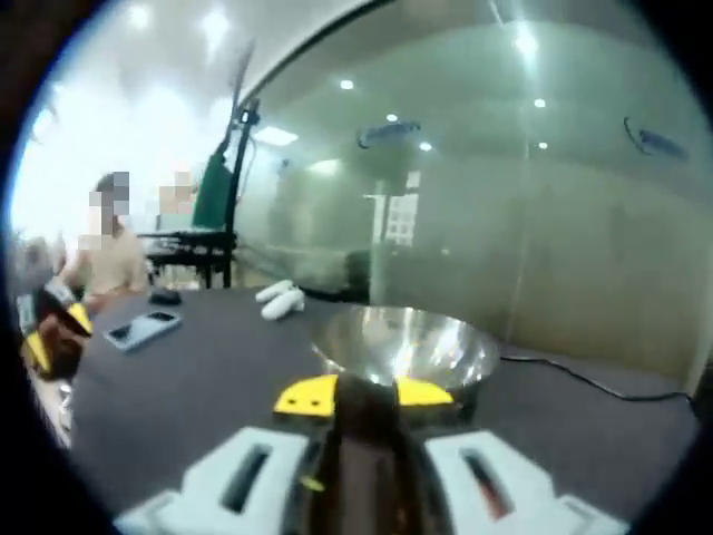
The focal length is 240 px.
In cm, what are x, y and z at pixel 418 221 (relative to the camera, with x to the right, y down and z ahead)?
(13.5, -12.7, 58.8)

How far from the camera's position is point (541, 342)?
380 mm

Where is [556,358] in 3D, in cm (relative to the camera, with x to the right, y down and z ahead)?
(37.8, 17.4, 32.7)

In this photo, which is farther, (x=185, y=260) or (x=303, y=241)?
(x=185, y=260)

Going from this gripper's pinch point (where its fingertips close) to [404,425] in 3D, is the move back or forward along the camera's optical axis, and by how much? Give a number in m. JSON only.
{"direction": "back", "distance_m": 0.062}

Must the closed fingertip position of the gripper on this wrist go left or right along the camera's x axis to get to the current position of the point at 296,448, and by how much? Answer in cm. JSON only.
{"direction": "left", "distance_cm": 3.0}

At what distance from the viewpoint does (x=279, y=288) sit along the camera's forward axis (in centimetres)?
57.4

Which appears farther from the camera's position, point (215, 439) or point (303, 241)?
point (303, 241)

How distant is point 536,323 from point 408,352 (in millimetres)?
325

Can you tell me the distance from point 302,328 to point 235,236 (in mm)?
558

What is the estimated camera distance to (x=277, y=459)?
0.043m

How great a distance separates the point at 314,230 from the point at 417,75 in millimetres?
667

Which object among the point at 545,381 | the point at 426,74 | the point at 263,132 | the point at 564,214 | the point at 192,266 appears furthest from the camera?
the point at 192,266

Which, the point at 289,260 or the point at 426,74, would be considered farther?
the point at 289,260

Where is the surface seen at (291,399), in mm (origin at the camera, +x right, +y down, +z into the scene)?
(-29, 51, 79)

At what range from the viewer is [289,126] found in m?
1.008

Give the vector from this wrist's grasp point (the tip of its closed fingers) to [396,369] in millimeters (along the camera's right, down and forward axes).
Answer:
(26, 67, 142)

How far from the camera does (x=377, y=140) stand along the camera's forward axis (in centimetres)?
65.1

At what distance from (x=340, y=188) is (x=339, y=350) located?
2.066 feet

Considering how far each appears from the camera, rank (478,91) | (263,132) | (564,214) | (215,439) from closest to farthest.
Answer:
(215,439) → (564,214) → (478,91) → (263,132)

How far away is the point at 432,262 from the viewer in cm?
56.8

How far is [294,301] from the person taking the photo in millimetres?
508

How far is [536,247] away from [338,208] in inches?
24.11

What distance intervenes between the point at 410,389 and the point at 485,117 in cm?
60.8

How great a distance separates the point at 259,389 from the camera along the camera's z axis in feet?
0.757

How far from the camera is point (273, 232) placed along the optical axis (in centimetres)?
108.8

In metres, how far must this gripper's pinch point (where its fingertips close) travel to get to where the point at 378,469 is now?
0.113
